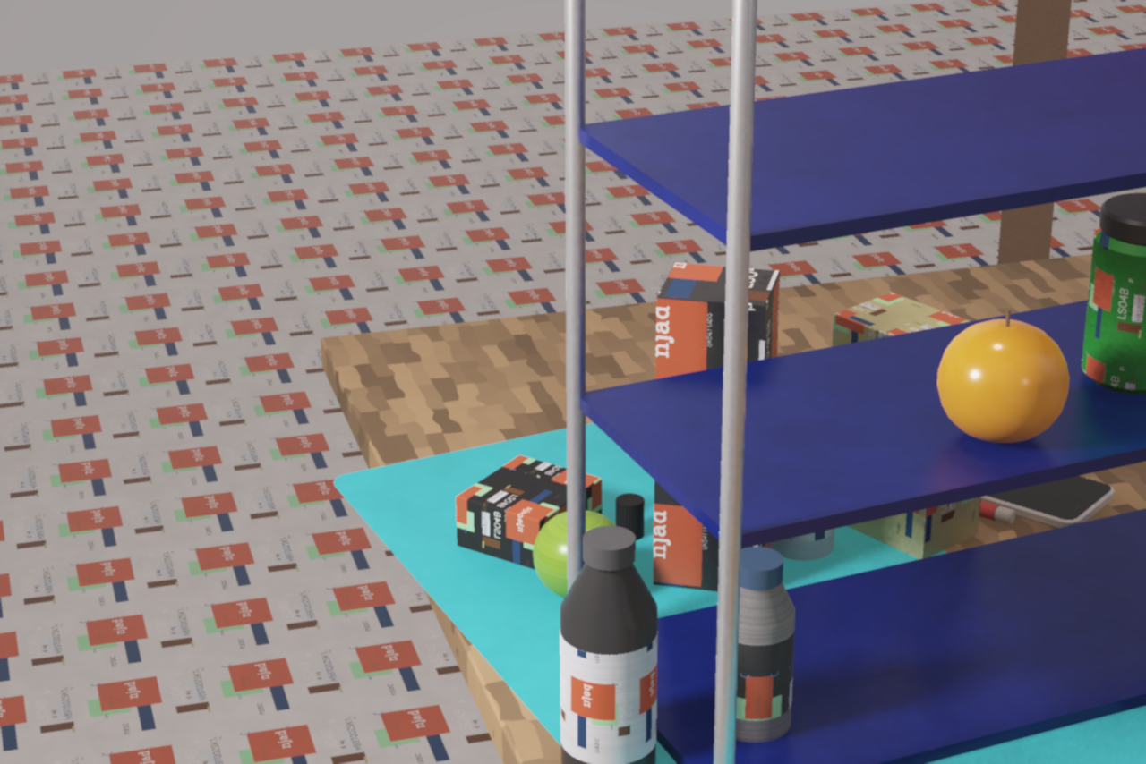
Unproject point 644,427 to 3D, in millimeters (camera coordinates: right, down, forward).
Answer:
(42, 27, 1378)

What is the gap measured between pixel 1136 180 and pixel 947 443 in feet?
0.630

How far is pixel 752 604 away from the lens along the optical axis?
1.347 m

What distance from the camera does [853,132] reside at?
133.9 centimetres

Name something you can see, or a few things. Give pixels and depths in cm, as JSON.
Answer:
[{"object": "box", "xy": [517, 508], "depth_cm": 159.1}, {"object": "cap", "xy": [630, 513], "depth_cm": 162.2}]

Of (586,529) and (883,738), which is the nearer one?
(883,738)

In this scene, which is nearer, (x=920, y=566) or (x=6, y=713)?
(x=920, y=566)

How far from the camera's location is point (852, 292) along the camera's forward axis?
6.775 ft

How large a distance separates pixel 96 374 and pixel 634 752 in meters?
2.862

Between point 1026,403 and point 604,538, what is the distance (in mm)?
252

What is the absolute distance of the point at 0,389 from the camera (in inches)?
157.64

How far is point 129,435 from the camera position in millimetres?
3833

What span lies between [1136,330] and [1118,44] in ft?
15.708

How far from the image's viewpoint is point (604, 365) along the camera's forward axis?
191.8cm

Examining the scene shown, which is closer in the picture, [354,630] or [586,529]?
[586,529]

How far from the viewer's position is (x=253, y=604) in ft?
10.865

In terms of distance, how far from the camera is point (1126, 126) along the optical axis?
4.423ft

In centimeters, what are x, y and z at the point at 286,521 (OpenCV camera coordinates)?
(-44.0, 21.4, 354.8)
